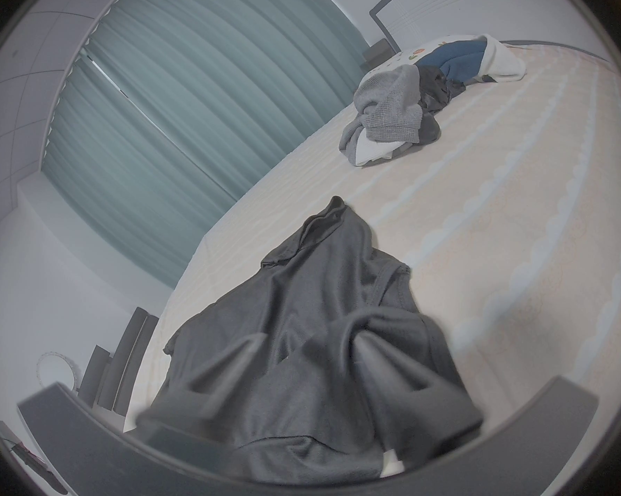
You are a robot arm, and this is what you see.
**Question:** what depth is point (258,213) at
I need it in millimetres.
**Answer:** 573 mm

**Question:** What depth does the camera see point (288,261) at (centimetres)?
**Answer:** 25 cm

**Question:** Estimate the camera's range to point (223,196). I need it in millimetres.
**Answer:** 1455 mm

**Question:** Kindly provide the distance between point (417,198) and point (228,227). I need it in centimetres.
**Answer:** 77 cm

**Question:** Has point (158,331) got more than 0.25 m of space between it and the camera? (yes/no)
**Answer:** yes

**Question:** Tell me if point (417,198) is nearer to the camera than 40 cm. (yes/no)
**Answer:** yes

